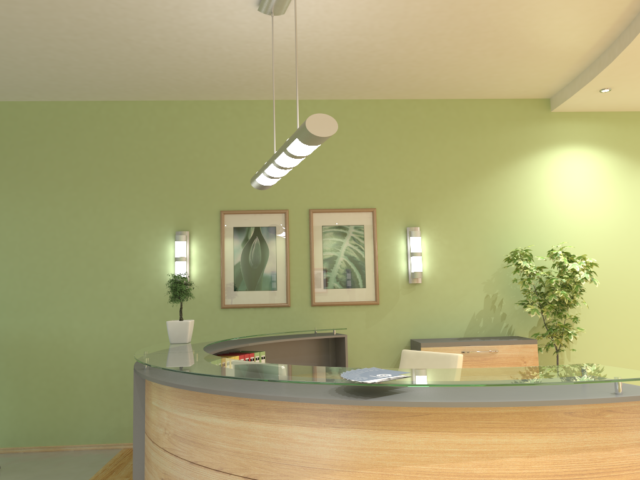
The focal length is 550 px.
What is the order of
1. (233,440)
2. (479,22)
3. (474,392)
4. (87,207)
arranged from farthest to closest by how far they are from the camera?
(87,207) > (479,22) > (233,440) > (474,392)

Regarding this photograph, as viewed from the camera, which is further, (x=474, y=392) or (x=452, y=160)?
(x=452, y=160)

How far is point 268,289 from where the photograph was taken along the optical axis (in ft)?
18.5

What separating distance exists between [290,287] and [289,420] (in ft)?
11.6

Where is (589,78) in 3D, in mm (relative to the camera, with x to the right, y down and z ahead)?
(2503, -1503, 5157)

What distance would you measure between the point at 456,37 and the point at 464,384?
11.3ft

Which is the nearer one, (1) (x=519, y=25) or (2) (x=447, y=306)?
(1) (x=519, y=25)

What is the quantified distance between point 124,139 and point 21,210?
1.24m

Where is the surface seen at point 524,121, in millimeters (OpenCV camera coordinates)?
(2201, -1274, 5960)

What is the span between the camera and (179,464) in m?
2.52

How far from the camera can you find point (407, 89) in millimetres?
5636

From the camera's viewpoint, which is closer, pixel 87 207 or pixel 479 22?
pixel 479 22

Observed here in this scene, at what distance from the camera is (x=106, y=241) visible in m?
5.60

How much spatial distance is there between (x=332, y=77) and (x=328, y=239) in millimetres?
1603

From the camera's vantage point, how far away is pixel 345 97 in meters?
5.83

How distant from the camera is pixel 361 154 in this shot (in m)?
5.83

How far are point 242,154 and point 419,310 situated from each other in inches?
96.3

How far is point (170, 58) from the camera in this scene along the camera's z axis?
15.6 ft

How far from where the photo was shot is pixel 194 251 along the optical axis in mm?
5638

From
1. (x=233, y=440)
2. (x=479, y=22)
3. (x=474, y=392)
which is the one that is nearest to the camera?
(x=474, y=392)

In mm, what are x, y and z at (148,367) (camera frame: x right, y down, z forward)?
(-915, 678, 2956)

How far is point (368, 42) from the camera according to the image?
4547 millimetres

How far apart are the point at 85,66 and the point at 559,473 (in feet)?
15.6
